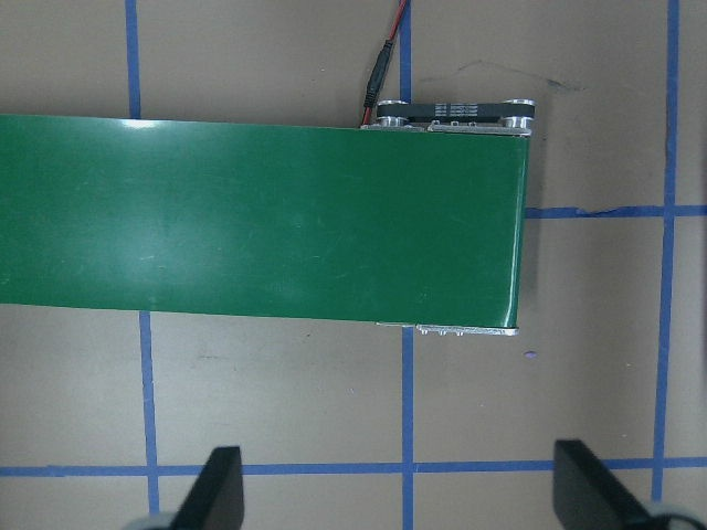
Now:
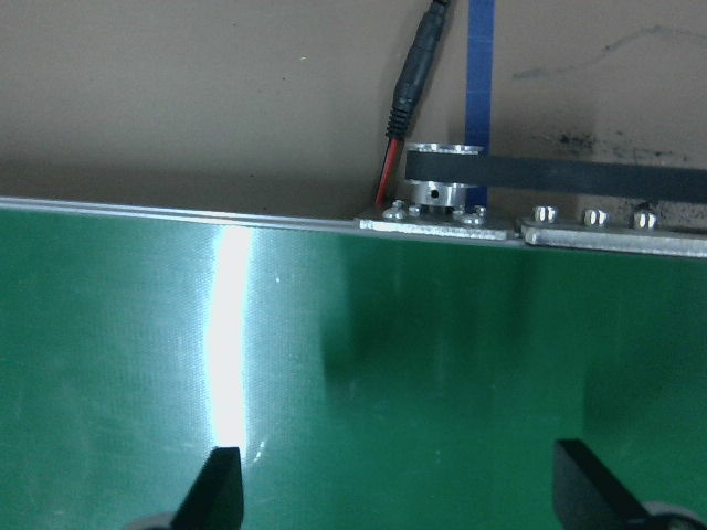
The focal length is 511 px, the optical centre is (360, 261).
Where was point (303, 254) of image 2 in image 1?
[339, 140]
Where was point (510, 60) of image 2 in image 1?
[419, 73]
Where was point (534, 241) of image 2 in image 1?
[431, 130]
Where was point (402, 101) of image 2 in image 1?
[372, 89]
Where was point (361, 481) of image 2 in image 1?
[364, 247]
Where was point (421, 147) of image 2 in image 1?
[384, 102]
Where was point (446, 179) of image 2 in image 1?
[395, 115]
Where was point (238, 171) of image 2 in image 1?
[288, 124]
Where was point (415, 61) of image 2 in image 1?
[377, 71]
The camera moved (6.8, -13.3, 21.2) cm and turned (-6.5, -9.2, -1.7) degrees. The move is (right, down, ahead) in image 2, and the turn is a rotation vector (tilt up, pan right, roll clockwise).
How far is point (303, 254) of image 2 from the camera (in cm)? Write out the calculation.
In image 1: (339, 140)
Lens distortion: small
Without the rotation = (339, 140) rotated by (6.5, 9.2, 1.7) degrees = (427, 76)
Disparity in y = 76 − 254 = -178 px
Pixels from centre = 76 − 261 = -185 px
Depth = (focal length × move down − pixels from centre × move ahead) ÷ disparity = (511 × (-13.3) − (-185) × 21.2) ÷ (-178) = (-6796.3 − (-3922)) ÷ (-178) = -2874.3 ÷ (-178) = 16.1 cm
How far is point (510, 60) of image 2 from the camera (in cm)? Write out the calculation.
In image 1: (419, 73)
Lens distortion: small
Without the rotation = (419, 73) rotated by (6.5, 9.2, 1.7) degrees = (517, -1)
Disparity in y = -1 − 60 = -61 px
Pixels from centre = -1 − 261 = -262 px
Depth = (focal length × move down − pixels from centre × move ahead) ÷ disparity = (511 × (-13.3) − (-262) × 21.2) ÷ (-61) = (-6796.3 − (-5554.4)) ÷ (-61) = -1241.9 ÷ (-61) = 20.4 cm
